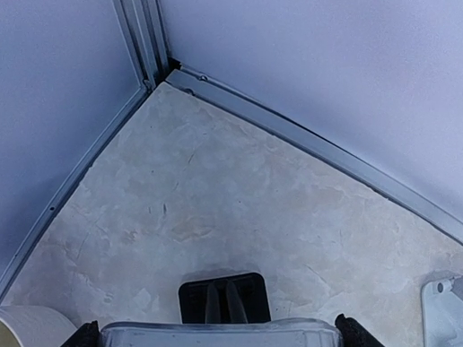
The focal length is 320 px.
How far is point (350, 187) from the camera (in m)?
0.282
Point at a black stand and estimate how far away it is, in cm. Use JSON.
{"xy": [228, 299], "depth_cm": 20.7}
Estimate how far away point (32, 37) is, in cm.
20.8
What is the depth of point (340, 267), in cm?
25.5
